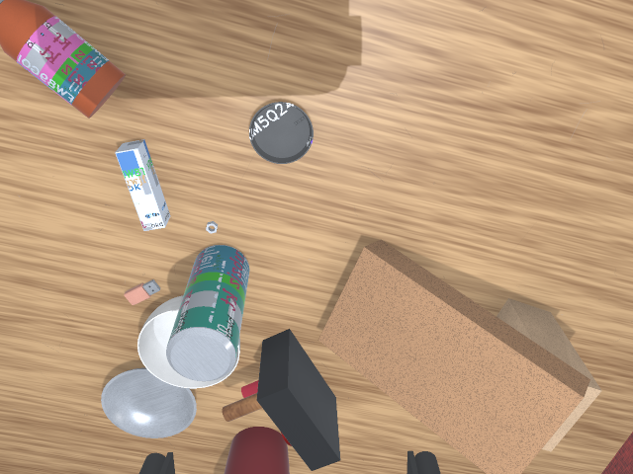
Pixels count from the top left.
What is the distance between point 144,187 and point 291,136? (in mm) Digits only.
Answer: 131
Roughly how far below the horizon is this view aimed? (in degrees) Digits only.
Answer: 61
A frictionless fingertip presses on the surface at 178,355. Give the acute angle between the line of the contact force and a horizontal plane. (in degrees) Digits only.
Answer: 90
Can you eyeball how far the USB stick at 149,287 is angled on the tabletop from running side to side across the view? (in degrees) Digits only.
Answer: 28
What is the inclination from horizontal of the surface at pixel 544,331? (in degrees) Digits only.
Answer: 90
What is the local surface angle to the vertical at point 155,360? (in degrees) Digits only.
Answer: 9
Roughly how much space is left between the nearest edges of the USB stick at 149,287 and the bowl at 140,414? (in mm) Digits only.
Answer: 70
